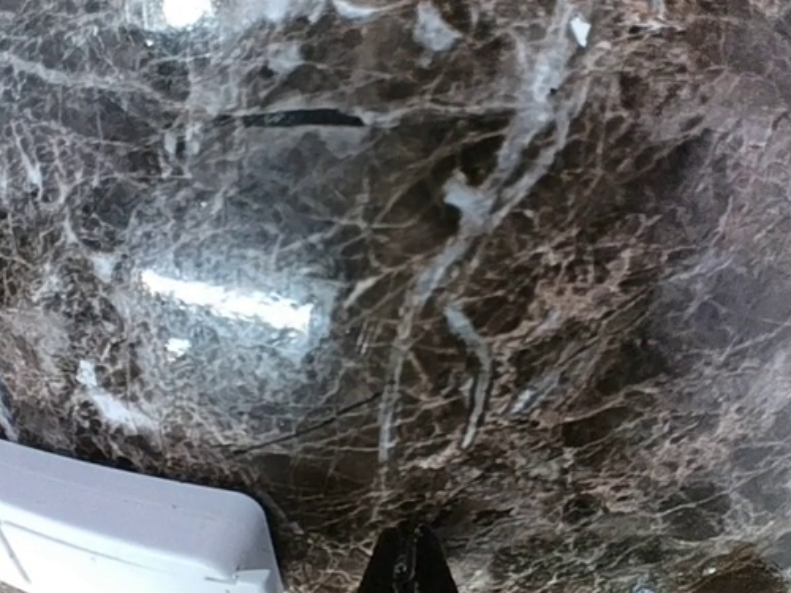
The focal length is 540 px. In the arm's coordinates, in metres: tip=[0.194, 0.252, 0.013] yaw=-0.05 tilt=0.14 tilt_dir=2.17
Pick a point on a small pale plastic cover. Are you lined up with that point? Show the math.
Small pale plastic cover: at (163, 560)
Where the gripper would land: (407, 536)
Offset right in the image ≈ -0.039 m
Offset up in the image ≈ 0.009 m (measured parallel to the ground, though from here the point appears below the landing spot)
Image right, in the arm's axes = (cos(yaw), sin(yaw)) = (cos(-0.05), sin(-0.05)) = (0.999, -0.050)
Image up, in the arm's axes = (-sin(yaw), cos(yaw)) = (0.050, 0.999)
Move = offset right × image right + offset up × image up = -0.039 × (0.999, -0.050) + 0.009 × (0.050, 0.999) = (-0.039, 0.011) m
New position = tip + move = (0.194, 0.252) + (-0.039, 0.011) = (0.155, 0.263) m
Length of the move = √((-0.039)² + 0.011²) = 0.041 m
Lined up (within 0.02 m)? 0.041 ≥ 0.02, so no
